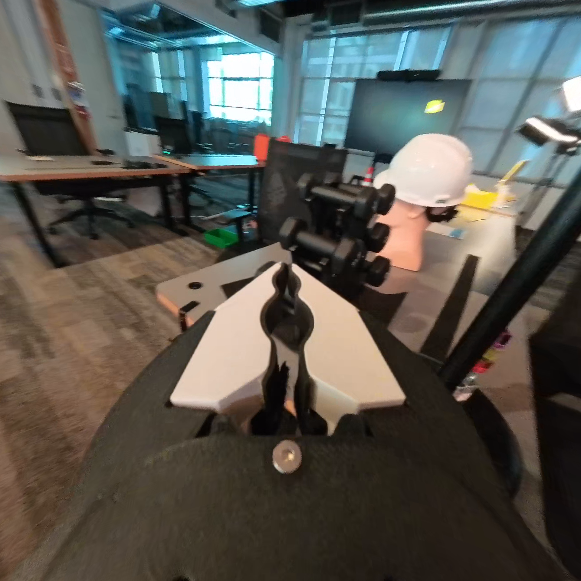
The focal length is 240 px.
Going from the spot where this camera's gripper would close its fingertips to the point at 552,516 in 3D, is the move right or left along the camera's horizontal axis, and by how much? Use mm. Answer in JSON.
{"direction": "right", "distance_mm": 546}

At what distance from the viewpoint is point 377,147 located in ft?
13.281

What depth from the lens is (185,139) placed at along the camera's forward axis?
11.356 feet

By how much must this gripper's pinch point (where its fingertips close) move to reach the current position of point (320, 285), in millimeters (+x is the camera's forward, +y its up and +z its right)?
(-38, -13, 14)

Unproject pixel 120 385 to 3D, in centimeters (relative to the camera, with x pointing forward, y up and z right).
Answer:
(110.4, -43.3, -77.0)

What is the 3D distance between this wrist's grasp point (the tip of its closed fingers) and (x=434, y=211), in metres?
0.771

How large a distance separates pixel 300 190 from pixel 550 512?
83.7 cm

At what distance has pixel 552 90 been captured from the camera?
12.136 feet

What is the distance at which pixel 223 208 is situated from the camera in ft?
11.448

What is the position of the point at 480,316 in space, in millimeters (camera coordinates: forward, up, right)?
(275, -29, 214)

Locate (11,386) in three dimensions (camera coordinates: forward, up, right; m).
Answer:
(1.051, -0.414, -1.202)

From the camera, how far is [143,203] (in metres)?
2.722

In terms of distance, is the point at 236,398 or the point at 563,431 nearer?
the point at 236,398

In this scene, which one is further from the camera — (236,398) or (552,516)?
(552,516)

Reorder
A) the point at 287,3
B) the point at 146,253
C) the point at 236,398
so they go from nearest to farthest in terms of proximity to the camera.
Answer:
the point at 236,398 → the point at 146,253 → the point at 287,3

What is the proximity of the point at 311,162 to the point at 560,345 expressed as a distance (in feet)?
3.961

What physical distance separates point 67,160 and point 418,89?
4.313 metres

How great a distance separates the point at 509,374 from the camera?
486 millimetres

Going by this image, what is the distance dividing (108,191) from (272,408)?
2.336m

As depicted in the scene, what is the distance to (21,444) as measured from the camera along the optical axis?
2.882 ft

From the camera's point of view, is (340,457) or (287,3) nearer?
(340,457)

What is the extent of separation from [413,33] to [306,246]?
6.245m

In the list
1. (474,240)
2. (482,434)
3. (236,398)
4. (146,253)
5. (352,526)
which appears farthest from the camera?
(146,253)

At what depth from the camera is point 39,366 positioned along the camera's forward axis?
1.142 metres

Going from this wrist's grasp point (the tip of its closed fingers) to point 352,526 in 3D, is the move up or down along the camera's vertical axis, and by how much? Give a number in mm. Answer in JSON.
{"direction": "down", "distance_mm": 55}

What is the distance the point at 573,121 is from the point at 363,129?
8.264 feet

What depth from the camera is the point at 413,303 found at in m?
0.666
